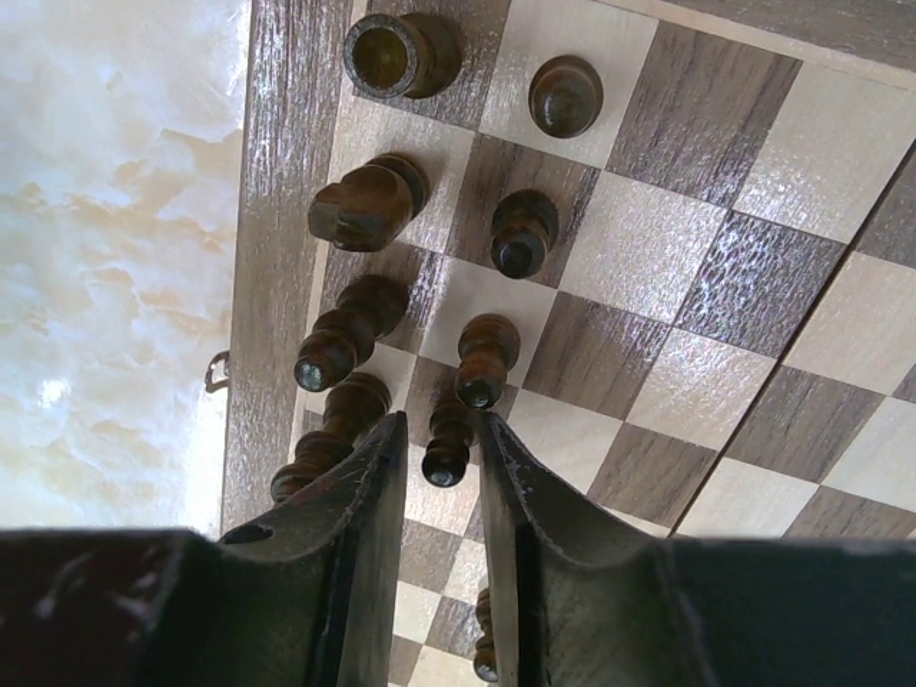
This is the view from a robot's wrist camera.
The dark pawn at (x=369, y=308) width?
A: 2.9 cm
B: 6.4 cm
C: 1.4 cm
C
The chessboard at (x=713, y=375) from the dark pawn at (x=369, y=308), distance?
A: 17.1 cm
B: 8.9 cm
B
